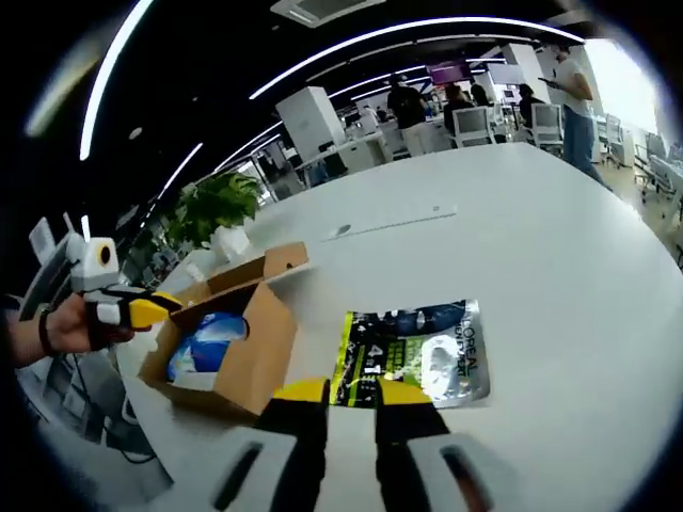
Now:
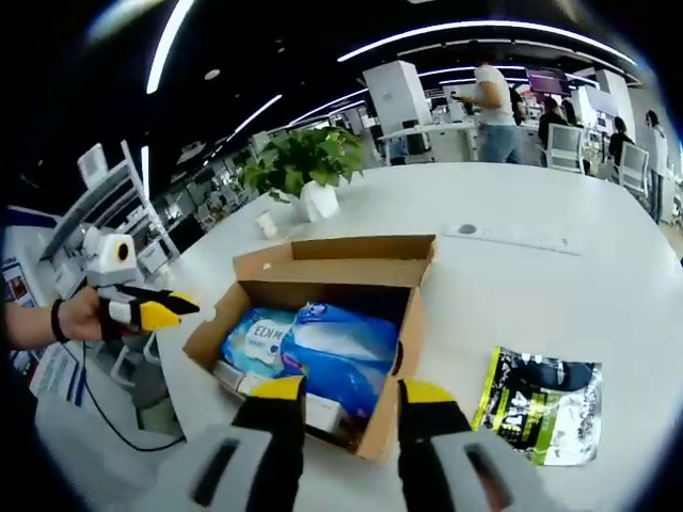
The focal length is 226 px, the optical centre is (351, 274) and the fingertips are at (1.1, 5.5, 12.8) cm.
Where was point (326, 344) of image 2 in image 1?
[213, 337]
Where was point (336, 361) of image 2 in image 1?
[218, 345]
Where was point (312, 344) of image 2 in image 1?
[205, 339]
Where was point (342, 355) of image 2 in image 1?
[221, 341]
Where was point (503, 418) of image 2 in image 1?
[361, 370]
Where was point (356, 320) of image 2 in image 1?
[232, 316]
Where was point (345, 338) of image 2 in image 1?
[224, 330]
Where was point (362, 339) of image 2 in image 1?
[234, 327]
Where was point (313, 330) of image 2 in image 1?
[206, 330]
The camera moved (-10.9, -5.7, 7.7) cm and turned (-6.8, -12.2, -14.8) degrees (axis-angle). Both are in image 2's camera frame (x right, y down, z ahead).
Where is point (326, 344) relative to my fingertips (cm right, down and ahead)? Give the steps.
Same point in image 1: (213, 337)
Lens distortion: large, but it has little effect on this depth
Corrected for the turn = (213, 337) rotated by (6.8, 12.2, 14.8) degrees = (267, 277)
Shift in y = 277 - 344 = -67 px
Pixels from centre = 277 - 274 = 3 px
Depth = (focal length · move down - pixels from centre · move ahead) / shift = (226 · (-5.7) - 3 · 7.7) / (-67) = (-1288.2 - 23.1) / (-67) = -1311.3 / (-67) = 19.6 cm
Right of the camera ≈ -2.3 cm
Down from the camera ≈ 6.3 cm
Offset = (right, down, depth) - fingertips = (-2.3, 6.3, 19.6) - (1.1, 5.5, 12.8) = (-3.4, 0.8, 6.8) cm
If I closed now, would that point be between the fingertips? no
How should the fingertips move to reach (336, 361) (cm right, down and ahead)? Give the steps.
Same point in image 1: (218, 345)
Lens distortion: large, but it has little effect on this depth
Corrected for the turn = (218, 345) rotated by (6.8, 12.2, 14.8) degrees = (269, 285)
Shift in y = 285 - 361 = -76 px
Pixels from centre = 285 - 274 = 11 px
Depth = (focal length · move down - pixels from centre · move ahead) / shift = (226 · (-5.7) - 11 · 7.7) / (-76) = (-1288.2 - 84.7) / (-76) = -1372.9 / (-76) = 18.1 cm
Right of the camera ≈ -1.2 cm
Down from the camera ≈ 7.3 cm
Offset = (right, down, depth) - fingertips = (-1.2, 7.3, 18.1) - (1.1, 5.5, 12.8) = (-2.3, 1.8, 5.3) cm
If I closed now, would that point be between the fingertips? no
